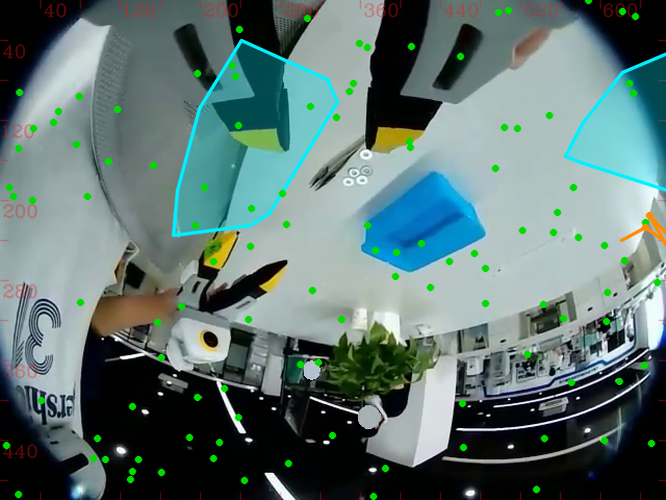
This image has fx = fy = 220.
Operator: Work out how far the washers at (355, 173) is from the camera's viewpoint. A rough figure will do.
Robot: 283 millimeters
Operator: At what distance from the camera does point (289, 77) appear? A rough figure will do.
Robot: 176 millimeters
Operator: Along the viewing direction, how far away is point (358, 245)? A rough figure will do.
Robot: 431 millimeters
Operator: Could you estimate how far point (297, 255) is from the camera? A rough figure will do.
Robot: 499 millimeters
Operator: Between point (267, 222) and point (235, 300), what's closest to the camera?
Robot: Point (235, 300)
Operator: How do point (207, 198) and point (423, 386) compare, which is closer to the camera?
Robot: Point (207, 198)
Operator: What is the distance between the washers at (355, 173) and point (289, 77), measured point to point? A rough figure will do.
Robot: 153 millimeters
